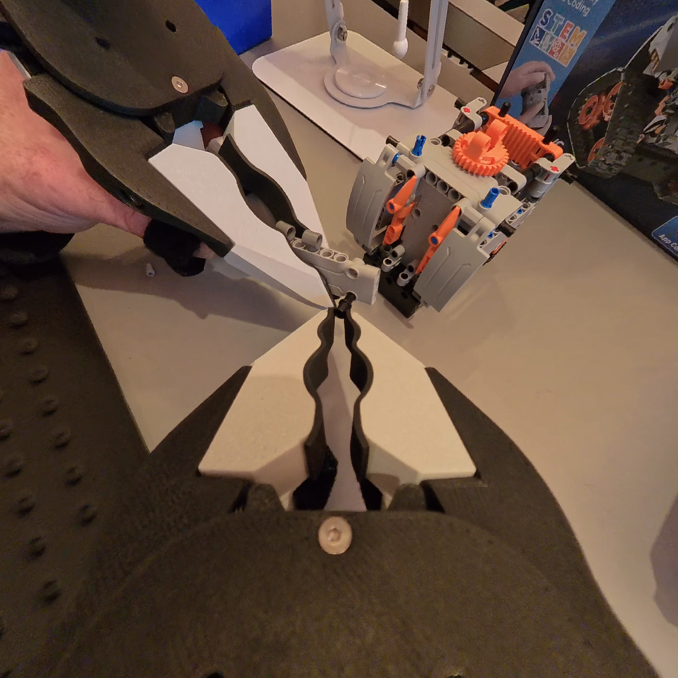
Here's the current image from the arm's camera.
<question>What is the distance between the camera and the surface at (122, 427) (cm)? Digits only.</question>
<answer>17.1</answer>
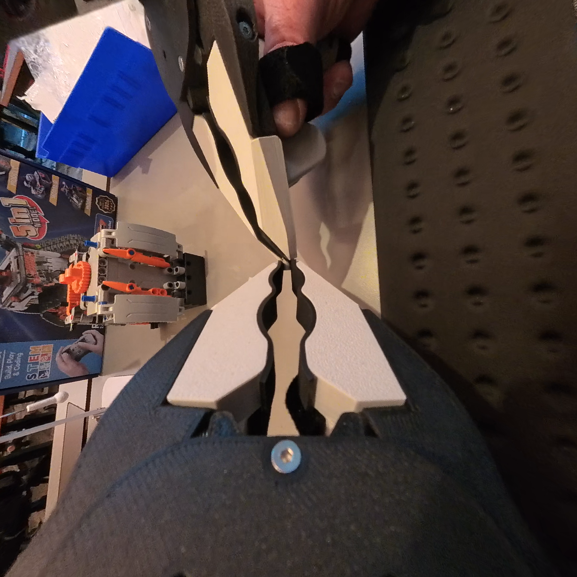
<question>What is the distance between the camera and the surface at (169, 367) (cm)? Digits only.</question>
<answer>7.2</answer>
